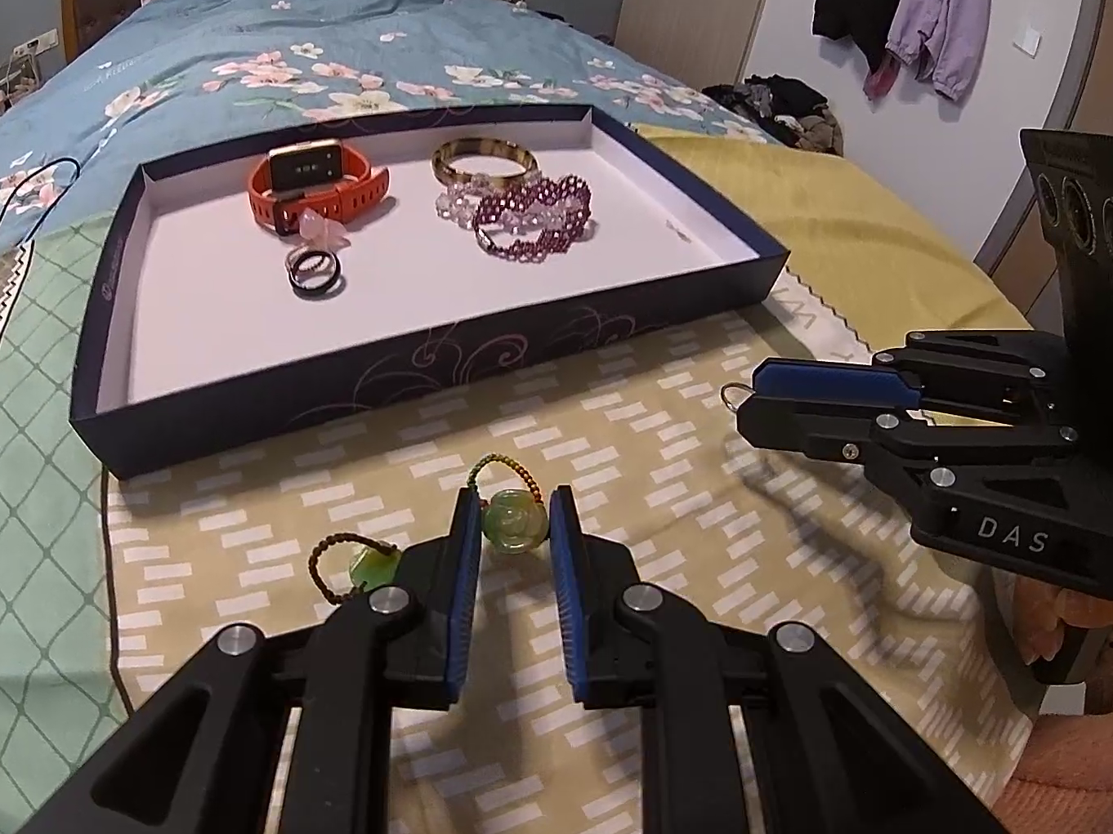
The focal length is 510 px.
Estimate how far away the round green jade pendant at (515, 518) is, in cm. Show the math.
Physical size ~ 1.6 cm
Opposite edges: (515, 490), (515, 553)
Apparent size = 553 - 490 = 63 px
Depth = focal length * physical size / apparent size = 510 * 1.6 / 63 = 13.0 cm
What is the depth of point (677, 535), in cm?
14.5
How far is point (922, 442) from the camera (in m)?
0.10
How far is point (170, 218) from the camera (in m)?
0.22
